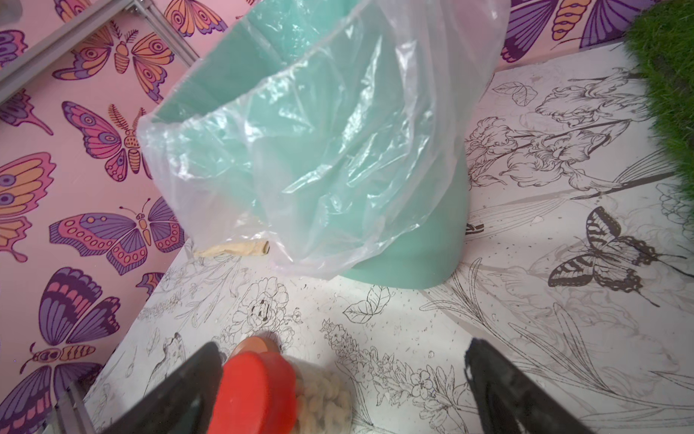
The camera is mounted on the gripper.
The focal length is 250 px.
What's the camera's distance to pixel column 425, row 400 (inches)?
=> approx. 9 in
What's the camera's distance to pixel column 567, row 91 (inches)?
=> approx. 13 in
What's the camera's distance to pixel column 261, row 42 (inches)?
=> approx. 11 in
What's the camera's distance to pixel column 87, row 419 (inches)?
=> approx. 18 in
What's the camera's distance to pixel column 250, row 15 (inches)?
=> approx. 10 in
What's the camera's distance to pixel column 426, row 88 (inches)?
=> approx. 4 in
